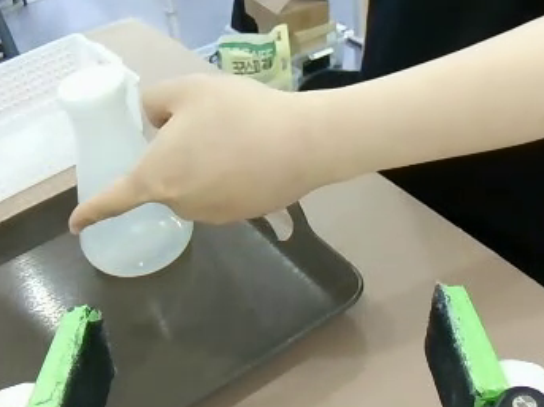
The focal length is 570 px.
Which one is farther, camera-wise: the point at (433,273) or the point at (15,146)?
The point at (15,146).

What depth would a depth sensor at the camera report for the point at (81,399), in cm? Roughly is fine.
11cm.

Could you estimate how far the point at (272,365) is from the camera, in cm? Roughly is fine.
41cm.

